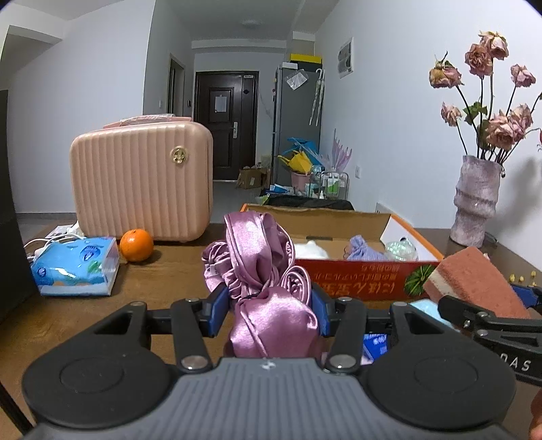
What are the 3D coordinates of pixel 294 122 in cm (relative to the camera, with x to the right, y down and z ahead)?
(30.2, -125.1, 286.7)

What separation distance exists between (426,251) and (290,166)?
8.129 feet

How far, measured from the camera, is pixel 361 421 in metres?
0.037

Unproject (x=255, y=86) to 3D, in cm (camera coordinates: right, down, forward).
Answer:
(-27.2, -262.1, 422.6)

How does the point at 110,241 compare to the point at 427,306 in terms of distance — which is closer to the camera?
the point at 427,306

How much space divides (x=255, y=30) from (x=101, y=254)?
14.369 ft

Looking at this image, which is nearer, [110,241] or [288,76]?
[110,241]

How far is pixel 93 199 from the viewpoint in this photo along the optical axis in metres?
0.428

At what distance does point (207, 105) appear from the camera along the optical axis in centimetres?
427.2

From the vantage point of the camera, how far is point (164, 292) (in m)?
0.345

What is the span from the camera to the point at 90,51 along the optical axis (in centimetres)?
183.2

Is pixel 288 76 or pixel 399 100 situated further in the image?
pixel 288 76

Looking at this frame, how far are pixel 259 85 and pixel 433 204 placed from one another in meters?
4.190

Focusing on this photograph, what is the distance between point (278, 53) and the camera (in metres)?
3.940

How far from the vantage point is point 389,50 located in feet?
3.911

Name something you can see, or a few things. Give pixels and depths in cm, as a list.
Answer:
- orange cardboard box (359, 281): 33.1 cm
- pink ribbed suitcase (142, 183): 43.2 cm
- blue tissue pack (76, 267): 28.9 cm
- lilac cloth (364, 249): 42.3 cm
- pink satin scrunchie (261, 271): 14.7 cm

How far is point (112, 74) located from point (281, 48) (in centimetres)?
302.8

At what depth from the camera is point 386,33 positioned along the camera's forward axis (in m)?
1.169
